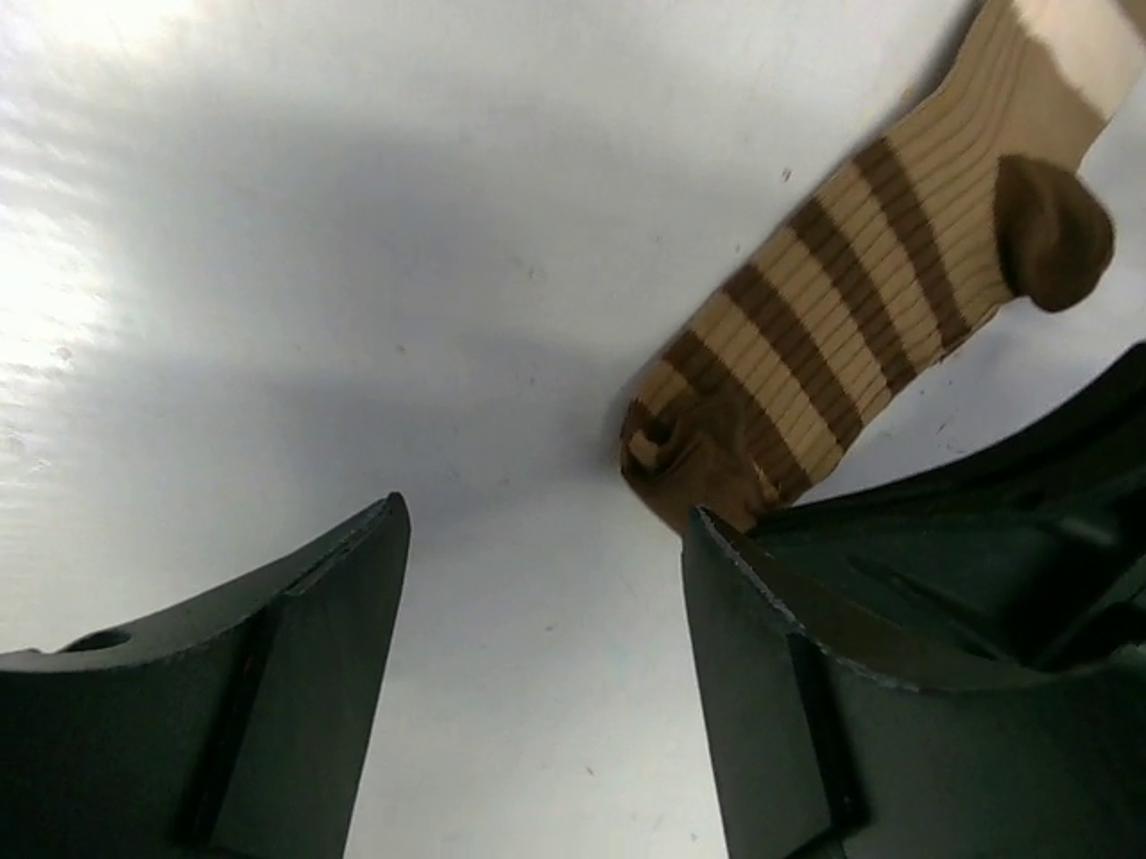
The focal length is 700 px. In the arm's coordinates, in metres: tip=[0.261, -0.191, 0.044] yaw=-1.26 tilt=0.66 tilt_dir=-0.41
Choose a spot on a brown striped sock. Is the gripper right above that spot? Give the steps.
Brown striped sock: pixel (964, 213)
Where the gripper would land: (482, 451)
Offset right in the picture ≈ 0.151 m
Offset up in the picture ≈ 0.054 m
Picture right, in the arm's axes = (cos(yaw), sin(yaw)) = (cos(-1.26), sin(-1.26)) = (0.306, -0.952)
Picture up, in the arm's axes = (-sin(yaw), cos(yaw)) = (0.952, 0.306)
Move = offset right * picture right + offset up * picture up = 0.151 * (0.306, -0.952) + 0.054 * (0.952, 0.306) = (0.098, -0.127) m
Target = tip + move = (0.261, -0.191) + (0.098, -0.127) = (0.359, -0.318) m
Distance to move = sqrt(0.098^2 + (-0.127)^2) = 0.160 m
Lined up (within 0.02 m)? 0.160 >= 0.02, so no
